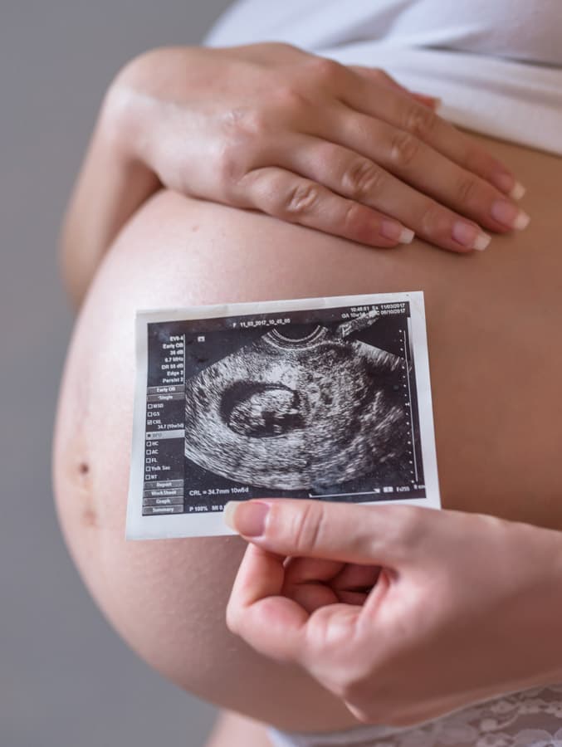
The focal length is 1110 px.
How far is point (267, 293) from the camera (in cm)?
41.8
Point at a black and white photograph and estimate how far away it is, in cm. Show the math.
Position in the image: (280, 407)
Edges: (135, 437), (427, 378)
Size in pixels = sqrt((427 - 135)^2 + (437 - 378)^2) = 298 px
Physical size: about 10.5 cm
Depth = focal length * physical size / size in pixels = 1110 * 10.5 / 298 = 39.1 cm
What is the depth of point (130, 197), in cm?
51.6
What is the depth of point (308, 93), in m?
0.44
